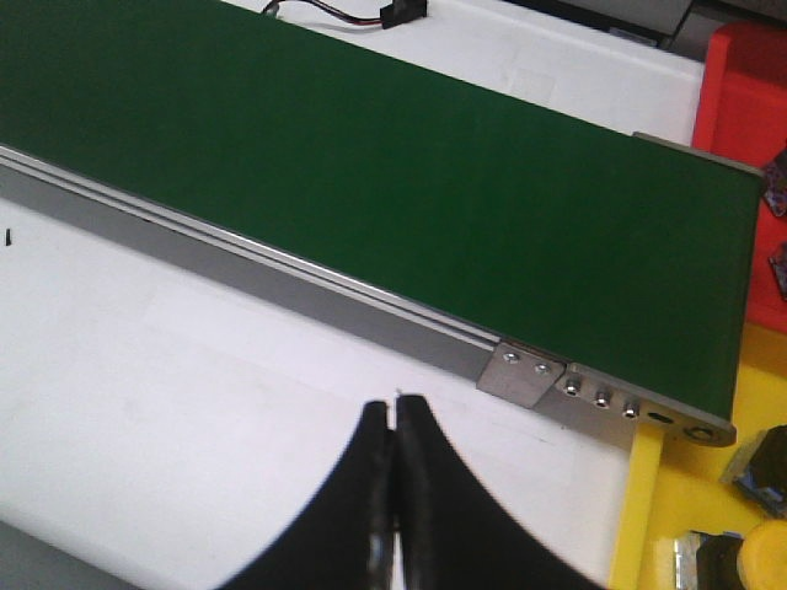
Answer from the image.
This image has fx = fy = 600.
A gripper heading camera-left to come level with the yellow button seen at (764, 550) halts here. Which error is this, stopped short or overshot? overshot
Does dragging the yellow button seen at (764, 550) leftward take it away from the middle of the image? no
